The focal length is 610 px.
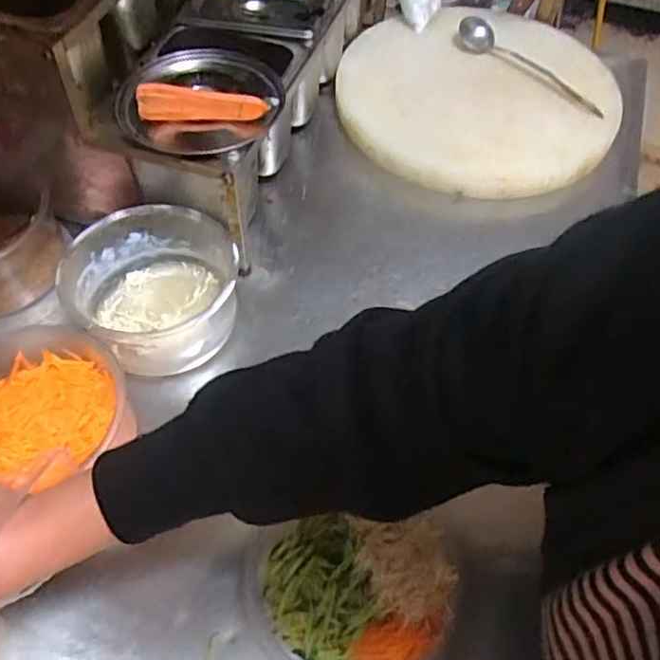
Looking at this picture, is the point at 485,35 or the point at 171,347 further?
the point at 485,35

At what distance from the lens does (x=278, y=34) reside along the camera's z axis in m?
0.747

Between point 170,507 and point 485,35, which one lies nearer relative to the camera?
point 170,507

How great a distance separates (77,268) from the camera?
643 mm

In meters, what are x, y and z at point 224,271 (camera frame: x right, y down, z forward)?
(-0.122, -0.067, 0.710)

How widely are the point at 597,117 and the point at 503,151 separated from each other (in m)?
0.156

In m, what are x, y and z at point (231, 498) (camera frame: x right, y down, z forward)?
(-0.065, 0.112, 0.408)

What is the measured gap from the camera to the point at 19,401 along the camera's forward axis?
0.580 metres

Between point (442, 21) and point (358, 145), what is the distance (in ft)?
0.937

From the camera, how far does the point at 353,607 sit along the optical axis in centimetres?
47.2

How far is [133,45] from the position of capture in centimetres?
71.8

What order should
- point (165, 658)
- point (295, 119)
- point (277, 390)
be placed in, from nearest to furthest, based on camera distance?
point (277, 390)
point (165, 658)
point (295, 119)

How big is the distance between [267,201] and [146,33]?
0.800ft

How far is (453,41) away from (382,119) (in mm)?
225

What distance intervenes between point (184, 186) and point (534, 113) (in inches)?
19.99

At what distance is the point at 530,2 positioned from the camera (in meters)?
1.003

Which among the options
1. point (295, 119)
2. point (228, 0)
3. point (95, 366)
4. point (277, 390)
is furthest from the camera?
point (295, 119)

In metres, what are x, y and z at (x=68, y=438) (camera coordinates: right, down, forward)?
(-0.236, 0.098, 0.555)

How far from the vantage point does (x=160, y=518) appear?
408mm

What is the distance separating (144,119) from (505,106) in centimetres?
51.8

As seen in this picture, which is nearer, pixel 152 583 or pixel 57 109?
pixel 152 583

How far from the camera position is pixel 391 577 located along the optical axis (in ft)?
1.544

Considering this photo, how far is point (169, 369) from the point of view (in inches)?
25.32
